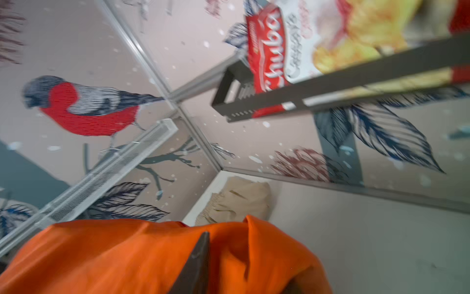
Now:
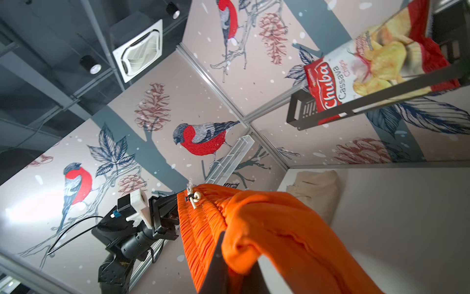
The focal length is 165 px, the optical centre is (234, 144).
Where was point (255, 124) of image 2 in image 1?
[186, 107]
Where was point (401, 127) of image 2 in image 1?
[349, 142]
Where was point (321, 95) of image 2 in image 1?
[262, 68]
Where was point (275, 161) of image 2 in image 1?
[207, 159]
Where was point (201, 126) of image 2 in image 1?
[93, 89]
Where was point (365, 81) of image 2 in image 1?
[335, 47]
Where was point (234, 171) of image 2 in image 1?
[143, 166]
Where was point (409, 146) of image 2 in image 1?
[351, 167]
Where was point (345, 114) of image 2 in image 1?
[292, 105]
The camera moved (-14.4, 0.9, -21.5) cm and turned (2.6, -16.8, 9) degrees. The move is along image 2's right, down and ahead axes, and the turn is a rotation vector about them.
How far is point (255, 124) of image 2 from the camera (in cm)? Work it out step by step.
Same point in image 1: (186, 107)
Lens distortion: small
With the camera's turn undone = (186, 107) rotated by (-2.6, 16.8, -9) degrees = (231, 120)
Shift in x = 231 - 255 = -24 px
Pixels from centre = 231 - 234 = -3 px
Depth = (focal length * move right - pixels from centre * move ahead) / shift = (165 * (-14.4) - (-3) * (-21.5)) / (-24) = (-2376 - 64.5) / (-24) = -2440.5 / (-24) = 101.7 cm
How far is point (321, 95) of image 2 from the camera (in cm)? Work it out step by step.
Same point in image 1: (262, 68)
Lens distortion: small
With the camera's turn undone = (262, 68) rotated by (-2.6, 16.8, -9) degrees = (301, 63)
Shift in y = 63 - 95 = -32 px
Pixels from centre = 63 - 144 = -81 px
Depth = (focal length * move down - pixels from centre * move ahead) / shift = (165 * 0.9 - (-81) * (-21.5)) / (-32) = (148.5 - 1741.5) / (-32) = -1593 / (-32) = 49.8 cm
